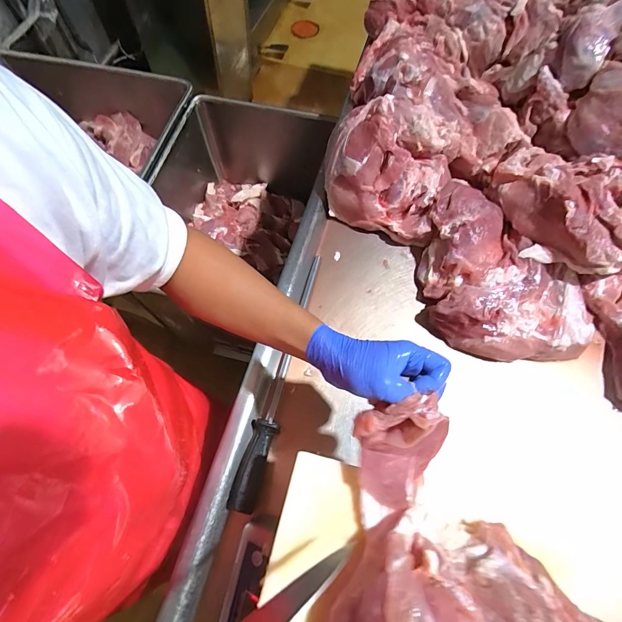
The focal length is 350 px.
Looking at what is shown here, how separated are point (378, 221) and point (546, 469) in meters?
0.483

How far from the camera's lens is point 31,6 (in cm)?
107.3

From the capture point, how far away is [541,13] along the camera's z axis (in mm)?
619

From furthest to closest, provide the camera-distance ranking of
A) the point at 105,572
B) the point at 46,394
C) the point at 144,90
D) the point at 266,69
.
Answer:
the point at 266,69, the point at 144,90, the point at 105,572, the point at 46,394

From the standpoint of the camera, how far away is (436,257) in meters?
0.587

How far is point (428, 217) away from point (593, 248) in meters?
0.236

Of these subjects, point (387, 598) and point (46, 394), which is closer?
point (46, 394)

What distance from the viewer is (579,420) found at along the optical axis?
54.6cm

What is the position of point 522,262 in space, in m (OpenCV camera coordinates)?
(0.328, -0.076, 0.541)

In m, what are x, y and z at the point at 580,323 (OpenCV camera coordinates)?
(0.407, 0.019, 0.527)

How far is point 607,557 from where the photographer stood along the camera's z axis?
481 mm

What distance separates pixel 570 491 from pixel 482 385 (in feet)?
0.626

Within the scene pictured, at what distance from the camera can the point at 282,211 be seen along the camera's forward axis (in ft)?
3.971

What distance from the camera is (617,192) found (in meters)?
0.500

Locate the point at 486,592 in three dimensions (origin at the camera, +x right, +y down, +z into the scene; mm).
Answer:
(148, 236, 292)

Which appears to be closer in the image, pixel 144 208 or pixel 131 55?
pixel 144 208

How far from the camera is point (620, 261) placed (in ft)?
1.621

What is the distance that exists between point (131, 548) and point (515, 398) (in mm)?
567

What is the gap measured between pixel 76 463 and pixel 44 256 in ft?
0.436

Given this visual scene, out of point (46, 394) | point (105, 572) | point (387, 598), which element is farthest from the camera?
point (105, 572)

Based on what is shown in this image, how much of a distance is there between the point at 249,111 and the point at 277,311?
969 mm

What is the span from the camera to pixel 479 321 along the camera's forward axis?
1.703ft
